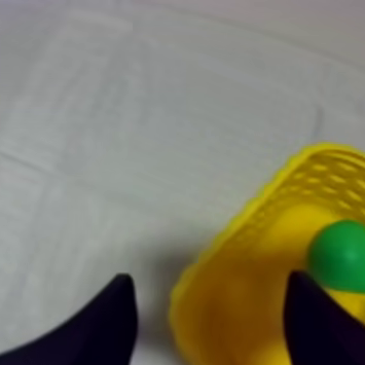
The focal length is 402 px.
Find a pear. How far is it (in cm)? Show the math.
Pixel: (349, 257)
Edges: (346, 291), (359, 222)
Apparent span = sqrt((359 - 346)^2 + (291 - 222)^2) = 70 px
Actual span: about 6.3 cm
Depth = focal length * actual span / apparent span = 402 * 6.3 / 70 = 36.2 cm
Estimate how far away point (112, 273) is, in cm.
34.3
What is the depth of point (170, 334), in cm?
33.3
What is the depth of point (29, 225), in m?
0.345
